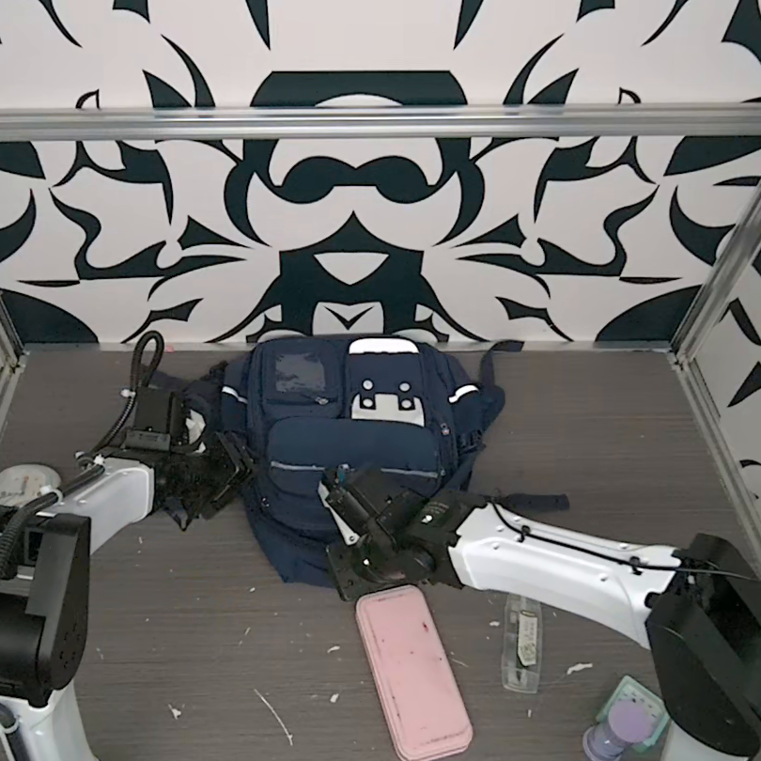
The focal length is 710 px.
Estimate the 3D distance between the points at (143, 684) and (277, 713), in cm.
17.2
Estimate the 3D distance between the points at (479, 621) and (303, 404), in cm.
40.6
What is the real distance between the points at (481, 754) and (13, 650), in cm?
56.3
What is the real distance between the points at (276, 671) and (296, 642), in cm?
4.4
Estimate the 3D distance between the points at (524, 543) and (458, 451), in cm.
46.5
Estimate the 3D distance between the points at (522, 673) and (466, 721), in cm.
10.3
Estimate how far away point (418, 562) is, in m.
0.64
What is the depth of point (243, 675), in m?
0.90
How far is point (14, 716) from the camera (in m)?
0.54
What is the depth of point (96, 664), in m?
0.90
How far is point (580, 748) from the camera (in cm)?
82.8
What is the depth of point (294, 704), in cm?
86.4
